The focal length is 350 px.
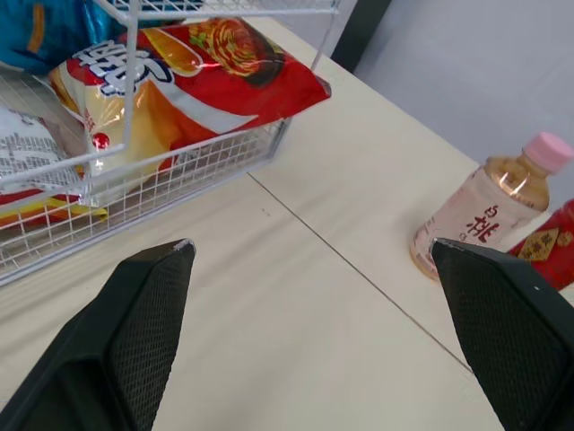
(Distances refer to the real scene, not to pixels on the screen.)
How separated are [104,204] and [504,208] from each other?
0.295m

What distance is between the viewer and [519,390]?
0.066 meters

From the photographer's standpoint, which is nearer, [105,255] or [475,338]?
[475,338]

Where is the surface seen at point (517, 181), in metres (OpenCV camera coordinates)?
(0.175, -0.027, 0.266)

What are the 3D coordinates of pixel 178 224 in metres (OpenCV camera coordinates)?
(-0.090, 0.007, 0.287)

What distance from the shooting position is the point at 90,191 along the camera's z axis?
223 millimetres

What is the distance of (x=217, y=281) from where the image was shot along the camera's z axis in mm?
267

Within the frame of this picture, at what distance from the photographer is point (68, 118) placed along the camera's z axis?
0.929 ft

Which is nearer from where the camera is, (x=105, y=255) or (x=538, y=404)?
(x=538, y=404)

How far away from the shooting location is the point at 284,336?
25.6 cm

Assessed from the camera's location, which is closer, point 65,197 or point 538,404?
point 538,404

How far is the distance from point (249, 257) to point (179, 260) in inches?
8.09

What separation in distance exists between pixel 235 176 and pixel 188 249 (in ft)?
0.811

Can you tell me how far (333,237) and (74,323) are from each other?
0.295 metres

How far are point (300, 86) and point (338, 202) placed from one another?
143 mm

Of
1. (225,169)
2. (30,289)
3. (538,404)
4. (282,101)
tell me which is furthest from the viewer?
(225,169)

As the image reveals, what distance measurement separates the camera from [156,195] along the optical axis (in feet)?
0.932

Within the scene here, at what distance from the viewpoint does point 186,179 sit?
32.2cm

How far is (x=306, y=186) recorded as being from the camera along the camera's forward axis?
37.8cm

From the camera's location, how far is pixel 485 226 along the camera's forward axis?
0.288 metres

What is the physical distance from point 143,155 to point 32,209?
0.237 feet

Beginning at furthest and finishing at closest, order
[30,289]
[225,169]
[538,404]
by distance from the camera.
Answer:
[225,169], [30,289], [538,404]

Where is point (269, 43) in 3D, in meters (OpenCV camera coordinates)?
(-0.015, -0.130, 0.262)
